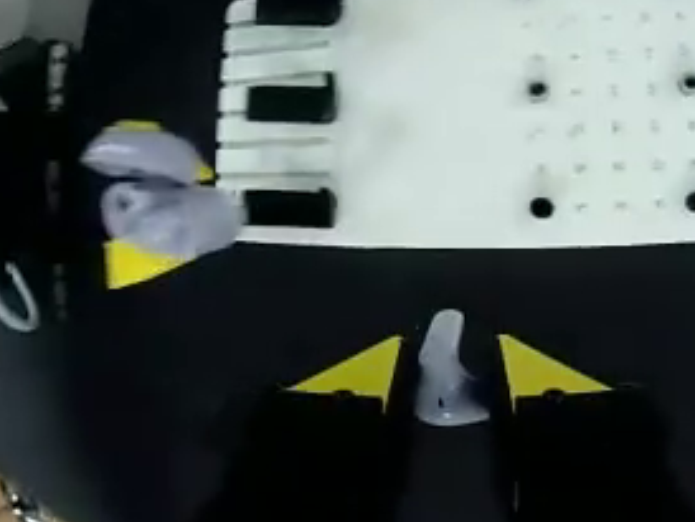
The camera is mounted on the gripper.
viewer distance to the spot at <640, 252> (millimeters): 241
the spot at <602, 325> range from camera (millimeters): 252
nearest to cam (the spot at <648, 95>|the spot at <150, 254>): spot at <150, 254>
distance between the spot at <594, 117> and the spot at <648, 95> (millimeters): 31
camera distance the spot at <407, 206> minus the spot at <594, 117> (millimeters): 45
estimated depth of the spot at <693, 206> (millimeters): 217
